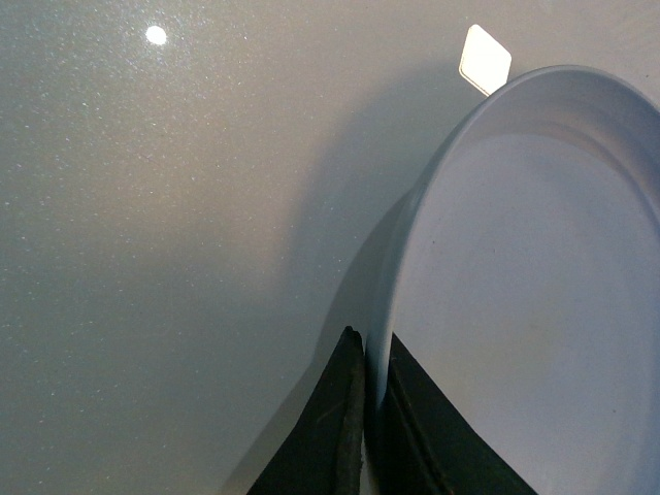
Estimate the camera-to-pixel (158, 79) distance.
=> 10.0 centimeters
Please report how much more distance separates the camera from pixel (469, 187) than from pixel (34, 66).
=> 4.0 centimeters
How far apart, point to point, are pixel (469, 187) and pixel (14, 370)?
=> 12.4 centimeters
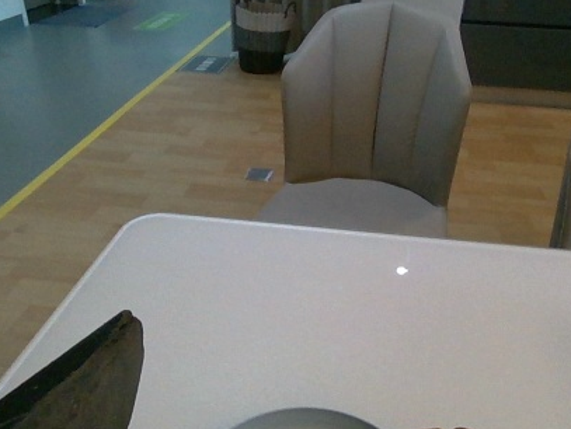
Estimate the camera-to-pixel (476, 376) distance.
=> 54.3 centimeters
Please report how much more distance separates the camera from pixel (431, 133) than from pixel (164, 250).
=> 46.0 centimeters
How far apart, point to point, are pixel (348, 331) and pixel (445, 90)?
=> 72.3 centimeters
